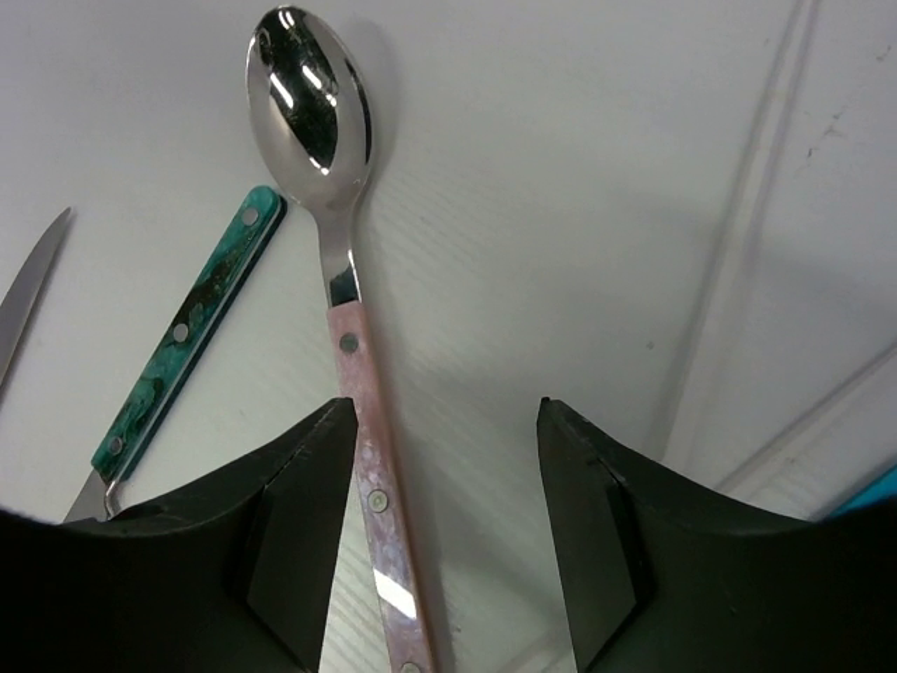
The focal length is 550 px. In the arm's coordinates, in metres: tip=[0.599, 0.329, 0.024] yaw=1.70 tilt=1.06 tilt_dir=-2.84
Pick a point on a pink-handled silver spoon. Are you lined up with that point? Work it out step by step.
Pink-handled silver spoon: at (367, 464)
Where the gripper would land if it went straight down: (455, 413)
Offset right in the image ≈ -0.025 m
Offset up in the image ≈ -0.015 m
Image right, in the arm's axes = (cos(yaw), sin(yaw)) = (cos(1.70), sin(1.70)) = (-0.129, 0.992)
Image up, in the arm's axes = (-sin(yaw), cos(yaw)) = (-0.992, -0.129)
Move = offset right · image right + offset up · image up = -0.025 · (-0.129, 0.992) + (-0.015) · (-0.992, -0.129) = (0.018, -0.023) m
New position = tip + move = (0.599, 0.329) + (0.018, -0.023) = (0.617, 0.306) m
Length of the move = √(0.018² + (-0.023)²) = 0.029 m
Lined up (within 0.02 m)? 0.029 ≥ 0.02, so no
